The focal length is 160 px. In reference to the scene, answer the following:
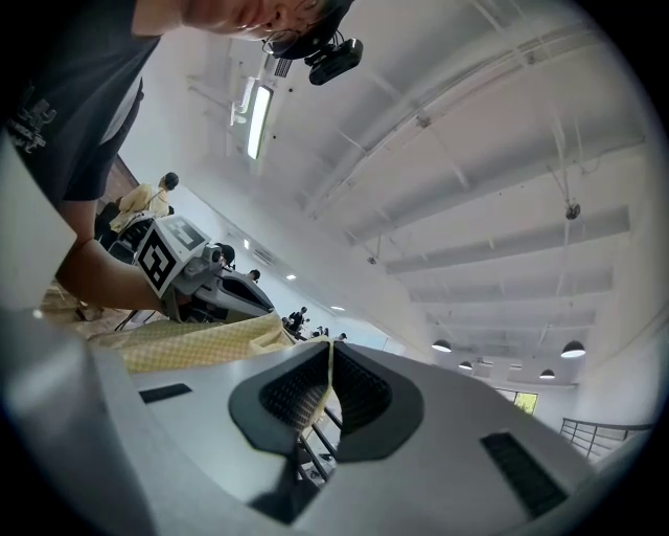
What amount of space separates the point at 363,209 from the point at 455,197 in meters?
1.707

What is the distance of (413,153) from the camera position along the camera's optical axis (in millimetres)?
1840

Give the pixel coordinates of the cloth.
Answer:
(188, 344)

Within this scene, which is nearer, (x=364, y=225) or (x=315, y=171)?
(x=315, y=171)

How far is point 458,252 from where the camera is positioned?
2907 millimetres

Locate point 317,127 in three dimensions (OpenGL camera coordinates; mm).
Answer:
(-278, 2051, -1890)

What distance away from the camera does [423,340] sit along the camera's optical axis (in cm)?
535.5

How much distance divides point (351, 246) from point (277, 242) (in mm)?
1929

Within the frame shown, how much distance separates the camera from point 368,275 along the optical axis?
178.49 inches

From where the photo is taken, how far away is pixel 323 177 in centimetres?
261.1

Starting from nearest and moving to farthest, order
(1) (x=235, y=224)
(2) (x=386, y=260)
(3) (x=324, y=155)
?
1. (3) (x=324, y=155)
2. (1) (x=235, y=224)
3. (2) (x=386, y=260)

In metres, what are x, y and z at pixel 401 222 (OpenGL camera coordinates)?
(1.263, 0.824, -2.837)

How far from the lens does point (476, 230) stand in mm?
2328

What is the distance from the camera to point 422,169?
1964mm

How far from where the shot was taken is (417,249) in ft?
11.106

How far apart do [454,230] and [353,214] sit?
206.3 centimetres

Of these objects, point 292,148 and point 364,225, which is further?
point 364,225

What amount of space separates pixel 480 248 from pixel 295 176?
4.005 m
